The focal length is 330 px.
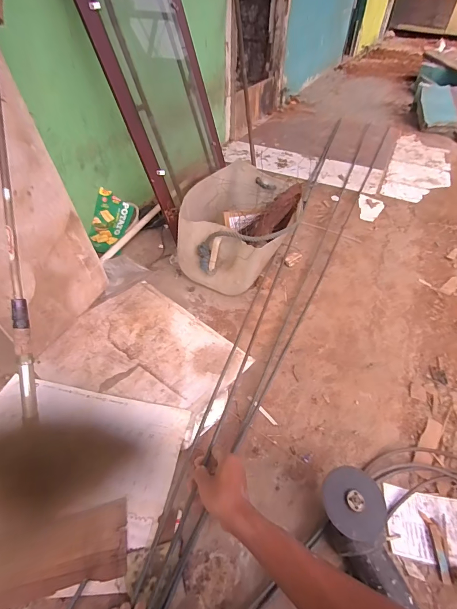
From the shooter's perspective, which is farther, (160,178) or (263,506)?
(160,178)

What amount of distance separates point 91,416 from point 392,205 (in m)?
1.348

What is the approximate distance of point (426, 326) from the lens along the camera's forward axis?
936mm

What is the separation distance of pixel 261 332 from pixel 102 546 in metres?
0.543

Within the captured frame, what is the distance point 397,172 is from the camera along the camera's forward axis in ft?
5.169

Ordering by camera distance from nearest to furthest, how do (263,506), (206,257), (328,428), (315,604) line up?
(315,604)
(263,506)
(328,428)
(206,257)

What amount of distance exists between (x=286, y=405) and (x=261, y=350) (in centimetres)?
14.7

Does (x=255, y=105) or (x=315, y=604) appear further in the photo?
(x=255, y=105)

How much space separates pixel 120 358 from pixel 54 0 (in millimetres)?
854

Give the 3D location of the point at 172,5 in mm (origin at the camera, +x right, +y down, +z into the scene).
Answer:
(-169, -901, 1013)

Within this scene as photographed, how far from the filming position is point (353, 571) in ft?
1.642

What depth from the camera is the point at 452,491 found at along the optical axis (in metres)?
0.610

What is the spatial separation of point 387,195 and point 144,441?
1351 millimetres

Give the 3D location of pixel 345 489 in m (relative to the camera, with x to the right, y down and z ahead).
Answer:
(0.184, 0.293, 0.509)

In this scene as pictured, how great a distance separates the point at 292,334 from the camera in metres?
0.854

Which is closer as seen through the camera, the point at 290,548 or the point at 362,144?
the point at 290,548

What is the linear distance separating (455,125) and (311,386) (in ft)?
6.788

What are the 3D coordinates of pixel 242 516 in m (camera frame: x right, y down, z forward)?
(0.018, 0.275, 0.419)

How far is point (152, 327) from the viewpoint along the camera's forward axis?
86.9 centimetres

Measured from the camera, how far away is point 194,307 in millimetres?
927

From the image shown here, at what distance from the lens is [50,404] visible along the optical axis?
2.294 ft

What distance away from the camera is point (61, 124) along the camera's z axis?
0.899m

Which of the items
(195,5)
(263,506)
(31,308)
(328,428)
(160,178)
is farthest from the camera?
(195,5)
